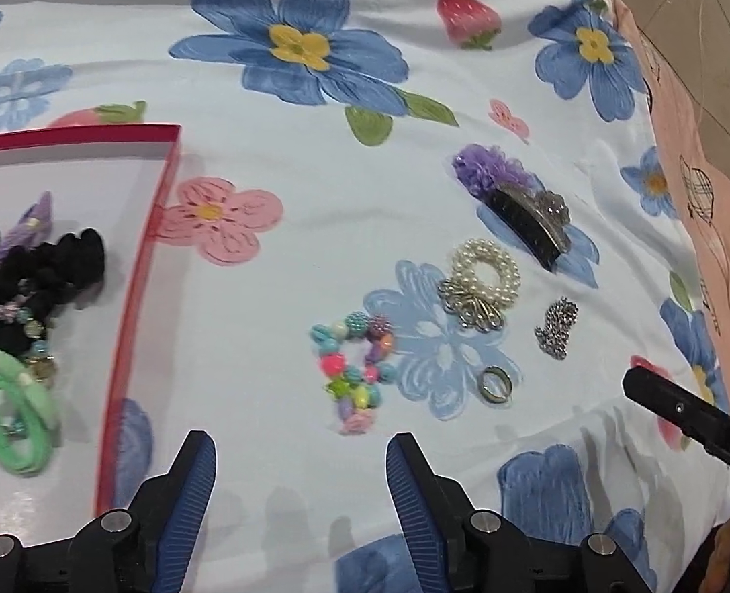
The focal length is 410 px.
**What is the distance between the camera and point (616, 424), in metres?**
0.250

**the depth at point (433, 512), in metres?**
0.081

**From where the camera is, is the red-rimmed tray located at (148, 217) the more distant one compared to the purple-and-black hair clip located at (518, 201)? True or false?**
false

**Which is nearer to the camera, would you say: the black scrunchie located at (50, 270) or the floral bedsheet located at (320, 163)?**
black scrunchie

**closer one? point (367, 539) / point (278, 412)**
point (367, 539)

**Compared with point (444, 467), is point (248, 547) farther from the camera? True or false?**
false

